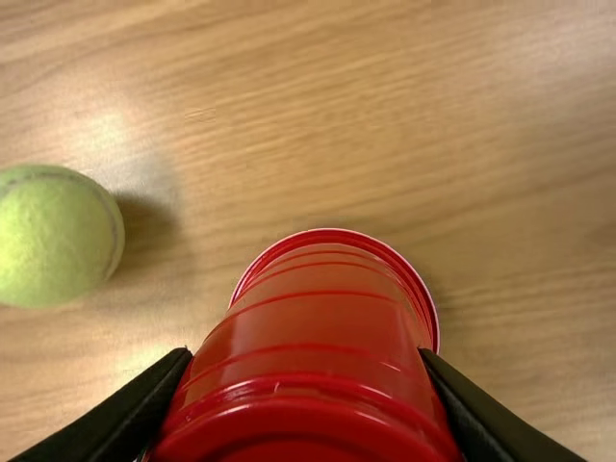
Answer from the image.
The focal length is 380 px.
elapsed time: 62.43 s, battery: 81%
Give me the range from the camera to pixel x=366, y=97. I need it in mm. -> 198 mm
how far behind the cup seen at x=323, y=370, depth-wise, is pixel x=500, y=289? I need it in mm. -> 113 mm
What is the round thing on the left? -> It is a yellow-green ball that looks like a tennis ball.
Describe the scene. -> A shiny red cup-like object is close to the camera, between the dark fingers of a gripper. A yellow-green ball sits to the left, and both are seen from above over a wooden surface.
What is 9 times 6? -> It's 54
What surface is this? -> A brown wood-grain surface
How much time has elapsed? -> The elapsed time is 62.43 s.
